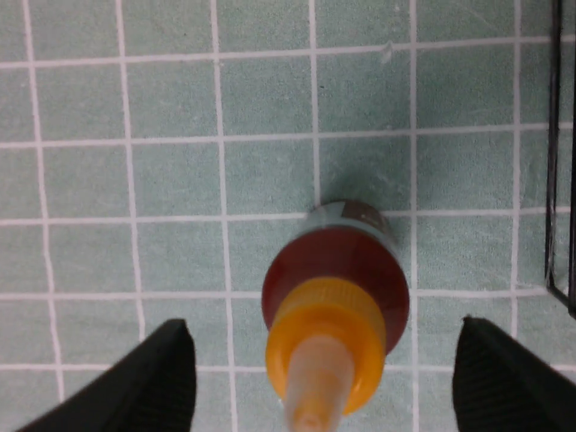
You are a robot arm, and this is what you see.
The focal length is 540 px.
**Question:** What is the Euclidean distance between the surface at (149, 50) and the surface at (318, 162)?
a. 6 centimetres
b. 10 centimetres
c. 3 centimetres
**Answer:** b

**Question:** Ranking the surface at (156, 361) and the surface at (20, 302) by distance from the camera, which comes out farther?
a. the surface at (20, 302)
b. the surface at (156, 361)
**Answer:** a

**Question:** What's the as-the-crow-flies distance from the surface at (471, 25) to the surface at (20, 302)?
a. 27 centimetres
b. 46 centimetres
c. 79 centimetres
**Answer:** a

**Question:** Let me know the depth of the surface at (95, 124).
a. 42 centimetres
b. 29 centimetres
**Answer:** b

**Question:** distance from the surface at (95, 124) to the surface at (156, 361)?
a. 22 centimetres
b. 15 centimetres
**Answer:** a

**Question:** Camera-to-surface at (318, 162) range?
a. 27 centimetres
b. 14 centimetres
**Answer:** a

